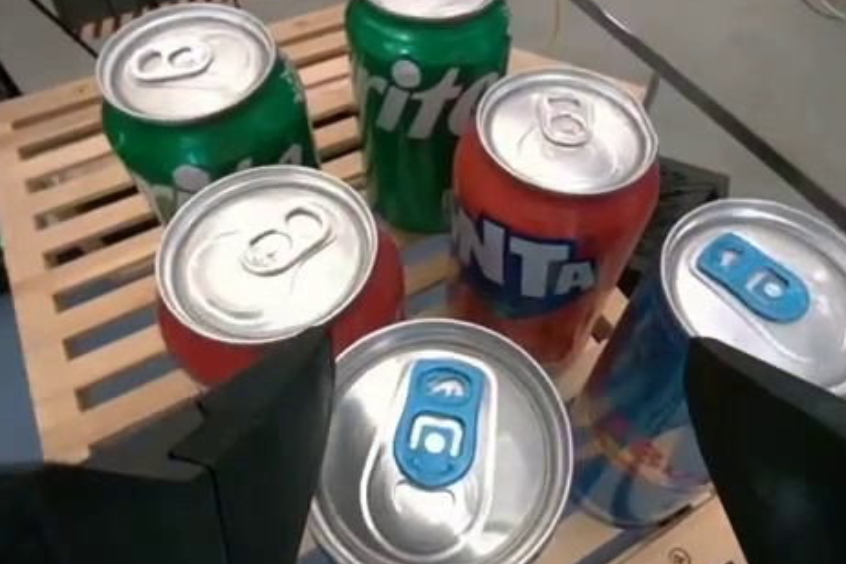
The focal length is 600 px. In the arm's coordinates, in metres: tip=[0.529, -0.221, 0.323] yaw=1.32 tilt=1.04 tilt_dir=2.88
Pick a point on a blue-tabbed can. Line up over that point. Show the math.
Blue-tabbed can: pixel (440, 442)
Where the gripper would land: (512, 387)
Error right in the picture ≈ -0.014 m
Error up in the picture ≈ -0.011 m
Picture right, in the arm's axes = (cos(yaw), sin(yaw)) = (cos(1.32), sin(1.32)) = (0.248, 0.969)
Picture up, in the arm's axes = (-sin(yaw), cos(yaw)) = (-0.969, 0.248)
Move = error right * picture right + error up * picture up = -0.014 * (0.248, 0.969) + (-0.011) * (-0.969, 0.248) = (0.007, -0.016) m
Goal = tip + move = (0.529, -0.221) + (0.007, -0.016) = (0.536, -0.237) m
Distance to move = sqrt(0.007^2 + (-0.016)^2) = 0.017 m
Lined up to begin with (within 0.02 m)? 0.017 < 0.02, so yes
